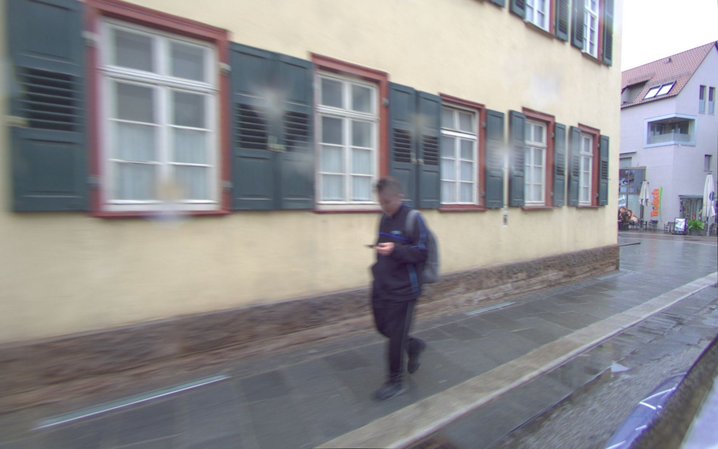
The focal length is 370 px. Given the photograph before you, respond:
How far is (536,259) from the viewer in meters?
6.61

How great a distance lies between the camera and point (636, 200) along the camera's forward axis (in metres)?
33.7

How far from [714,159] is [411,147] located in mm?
42729

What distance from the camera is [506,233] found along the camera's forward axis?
615 centimetres

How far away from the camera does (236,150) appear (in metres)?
3.43

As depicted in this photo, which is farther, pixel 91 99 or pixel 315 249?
pixel 315 249

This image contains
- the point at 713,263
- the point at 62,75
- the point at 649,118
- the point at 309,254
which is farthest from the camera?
the point at 649,118

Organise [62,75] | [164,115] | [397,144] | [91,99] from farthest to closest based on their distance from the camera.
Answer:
[397,144], [164,115], [91,99], [62,75]

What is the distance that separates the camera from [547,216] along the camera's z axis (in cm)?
692

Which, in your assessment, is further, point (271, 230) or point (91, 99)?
point (271, 230)

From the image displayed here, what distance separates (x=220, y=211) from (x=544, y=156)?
620 cm

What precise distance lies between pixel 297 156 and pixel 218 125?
2.59 ft

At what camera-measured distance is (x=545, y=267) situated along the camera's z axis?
22.2 feet

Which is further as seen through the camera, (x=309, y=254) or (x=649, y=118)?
(x=649, y=118)

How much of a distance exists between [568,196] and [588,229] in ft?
4.01

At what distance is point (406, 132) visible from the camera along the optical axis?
15.4ft

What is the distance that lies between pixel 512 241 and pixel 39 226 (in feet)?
20.0

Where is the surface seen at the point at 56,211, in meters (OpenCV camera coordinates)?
(-2.17, -0.06, 2.71)

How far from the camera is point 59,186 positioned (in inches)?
106

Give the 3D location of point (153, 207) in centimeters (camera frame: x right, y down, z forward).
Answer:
(-172, -10, 317)

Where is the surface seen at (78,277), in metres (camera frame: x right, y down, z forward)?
(-2.06, 0.41, 2.77)

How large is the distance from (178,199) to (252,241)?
29.6 inches

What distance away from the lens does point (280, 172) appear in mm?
3694
